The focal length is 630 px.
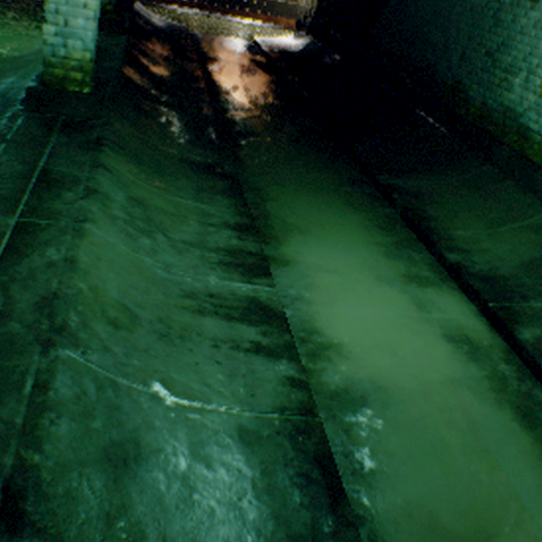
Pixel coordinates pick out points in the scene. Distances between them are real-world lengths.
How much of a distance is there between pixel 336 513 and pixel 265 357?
1052 millimetres

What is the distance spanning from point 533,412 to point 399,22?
8.16 m

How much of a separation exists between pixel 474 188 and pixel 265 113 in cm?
362

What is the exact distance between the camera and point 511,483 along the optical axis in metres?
3.31

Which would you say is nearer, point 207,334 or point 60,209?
point 207,334

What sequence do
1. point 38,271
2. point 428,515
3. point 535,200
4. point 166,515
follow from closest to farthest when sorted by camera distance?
point 166,515
point 428,515
point 38,271
point 535,200

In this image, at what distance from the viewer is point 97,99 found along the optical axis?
5628 mm

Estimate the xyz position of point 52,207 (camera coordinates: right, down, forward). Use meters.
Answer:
(-1.37, -0.42, 4.02)

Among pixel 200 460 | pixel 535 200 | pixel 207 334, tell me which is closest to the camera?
pixel 200 460

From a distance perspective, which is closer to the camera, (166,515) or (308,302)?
(166,515)

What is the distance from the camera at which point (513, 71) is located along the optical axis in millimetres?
6988

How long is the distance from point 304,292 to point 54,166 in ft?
6.71

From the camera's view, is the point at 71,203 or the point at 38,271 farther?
the point at 71,203

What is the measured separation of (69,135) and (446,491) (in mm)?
3976

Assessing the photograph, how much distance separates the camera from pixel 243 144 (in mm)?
7559

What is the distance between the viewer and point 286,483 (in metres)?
2.86

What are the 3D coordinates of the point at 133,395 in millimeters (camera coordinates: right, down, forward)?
(-610, 534, 2933)

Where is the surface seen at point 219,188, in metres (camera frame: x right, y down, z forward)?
(-0.46, -0.79, 5.78)

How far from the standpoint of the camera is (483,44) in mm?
7619

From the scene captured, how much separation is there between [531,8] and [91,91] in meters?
4.84

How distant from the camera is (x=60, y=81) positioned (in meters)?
5.60

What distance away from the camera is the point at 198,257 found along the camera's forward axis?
4456 mm

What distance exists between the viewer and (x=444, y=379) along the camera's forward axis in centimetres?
401
